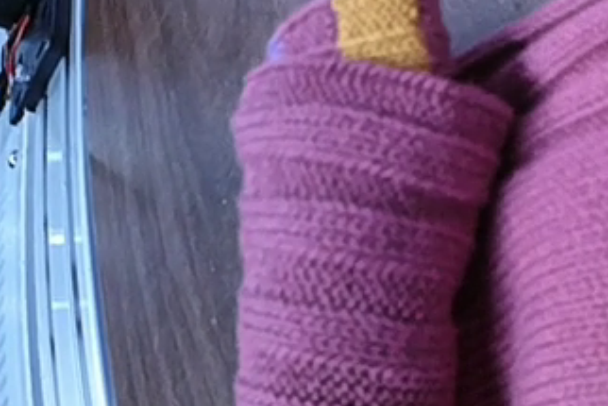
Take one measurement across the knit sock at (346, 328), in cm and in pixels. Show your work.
Physical size ≈ 2.8 cm
Edges: (240, 310), (456, 348)
Size in the image = √((456 − 240)² + (348 − 310)²) = 219 px
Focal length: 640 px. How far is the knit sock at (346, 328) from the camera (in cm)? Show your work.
Depth = focal length × physical size / size in the image = 640 × 2.8 / 219 = 8.2 cm
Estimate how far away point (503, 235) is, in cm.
8.3
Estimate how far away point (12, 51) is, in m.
0.339
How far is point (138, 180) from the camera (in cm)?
19.2
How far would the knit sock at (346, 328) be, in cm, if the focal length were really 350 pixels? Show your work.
Depth = focal length × physical size / size in the image = 350 × 2.8 / 219 = 4.5 cm
